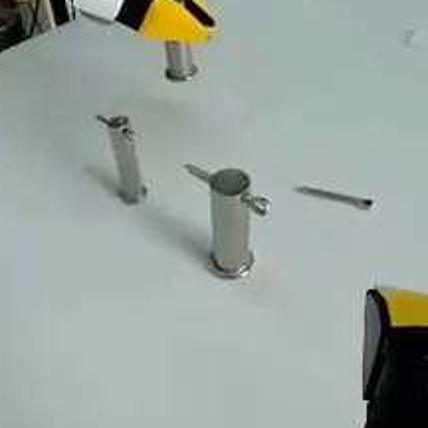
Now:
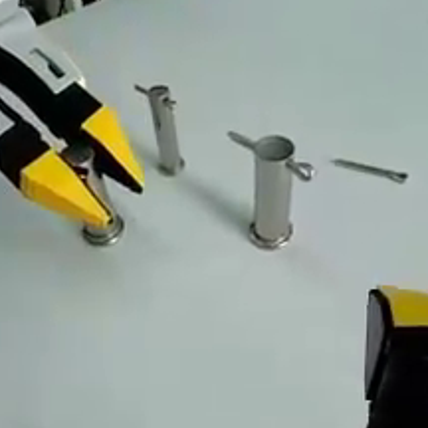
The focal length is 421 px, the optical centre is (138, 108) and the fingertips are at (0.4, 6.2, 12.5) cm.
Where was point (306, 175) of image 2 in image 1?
[261, 209]
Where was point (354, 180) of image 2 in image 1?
[318, 207]
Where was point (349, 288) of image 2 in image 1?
[315, 315]
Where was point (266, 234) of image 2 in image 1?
[226, 265]
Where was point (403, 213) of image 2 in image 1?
[370, 236]
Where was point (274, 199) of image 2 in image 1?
[232, 230]
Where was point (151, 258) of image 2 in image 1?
[113, 286]
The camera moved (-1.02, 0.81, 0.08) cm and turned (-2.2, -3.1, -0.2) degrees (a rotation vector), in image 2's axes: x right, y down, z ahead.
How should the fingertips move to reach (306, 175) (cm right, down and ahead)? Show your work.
In image 1: (261, 209)
Lens distortion: too large to triangulate
Estimated depth ~ 17.8 cm
Right of the camera ~ 7.6 cm
Down from the camera ~ 3.0 cm
From the fingertips = (right, down, depth) - fingertips = (7.6, 3.0, 17.8) - (0.4, 6.2, 12.5) = (7.2, -3.2, 5.3) cm
Between the fingers? no
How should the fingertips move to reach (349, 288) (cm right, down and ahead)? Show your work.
In image 1: (315, 315)
Lens distortion: too large to triangulate
Estimated depth ~ 18.3 cm
Right of the camera ~ 10.9 cm
Down from the camera ~ 9.2 cm
From the fingertips = (right, down, depth) - fingertips = (10.9, 9.2, 18.3) - (0.4, 6.2, 12.5) = (10.5, 3.0, 5.8) cm
Between the fingers? no
